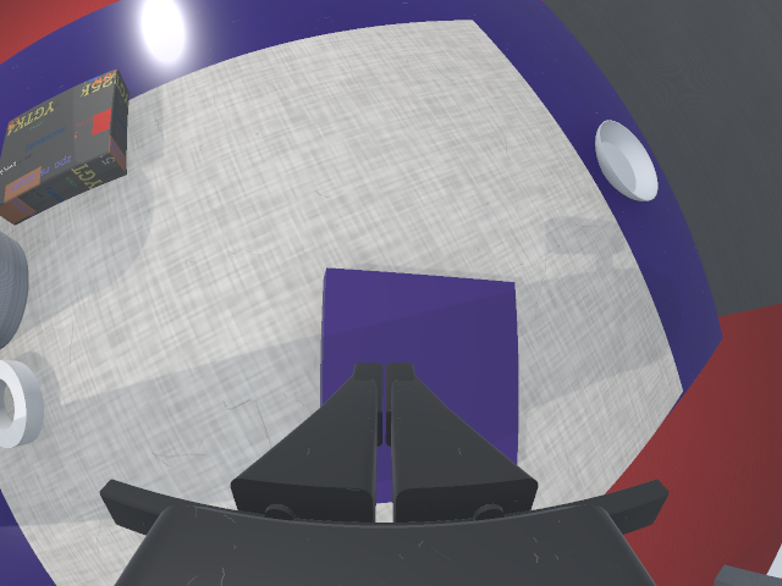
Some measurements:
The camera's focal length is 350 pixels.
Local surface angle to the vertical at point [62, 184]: 0°
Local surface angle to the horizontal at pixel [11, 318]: 88°
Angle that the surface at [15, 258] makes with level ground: 88°
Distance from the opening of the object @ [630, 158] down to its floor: 19mm
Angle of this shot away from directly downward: 19°
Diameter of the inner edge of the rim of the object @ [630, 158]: 87mm
